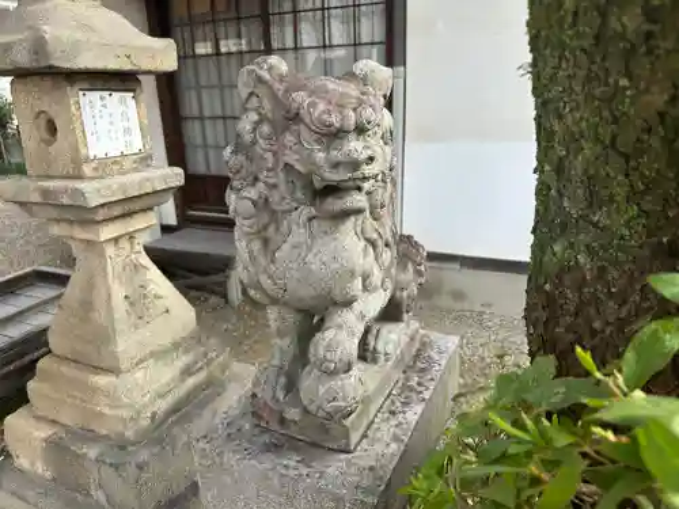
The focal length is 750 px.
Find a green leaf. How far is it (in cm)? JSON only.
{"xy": [508, 428], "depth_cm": 89.3}
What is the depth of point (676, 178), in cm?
99.2
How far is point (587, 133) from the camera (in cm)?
103.1
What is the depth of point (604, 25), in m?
0.993
